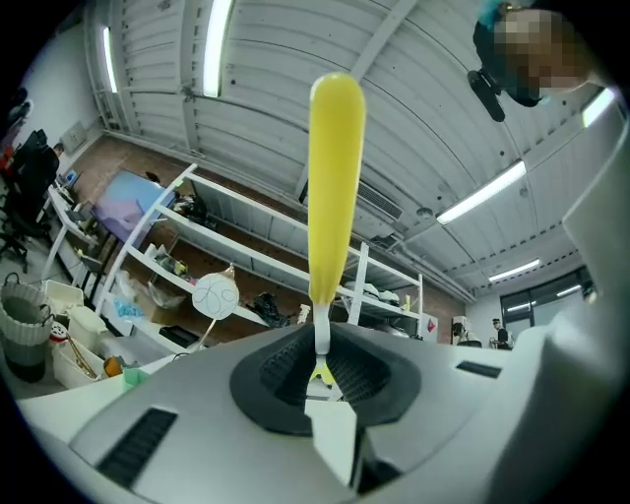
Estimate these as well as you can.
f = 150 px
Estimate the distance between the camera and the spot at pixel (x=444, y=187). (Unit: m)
1.56
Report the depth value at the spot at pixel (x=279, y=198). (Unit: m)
2.14
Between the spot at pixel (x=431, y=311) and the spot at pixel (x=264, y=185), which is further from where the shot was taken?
spot at pixel (x=431, y=311)
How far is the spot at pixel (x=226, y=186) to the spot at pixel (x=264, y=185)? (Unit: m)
0.59
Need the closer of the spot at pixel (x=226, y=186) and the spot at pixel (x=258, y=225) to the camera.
spot at pixel (x=258, y=225)
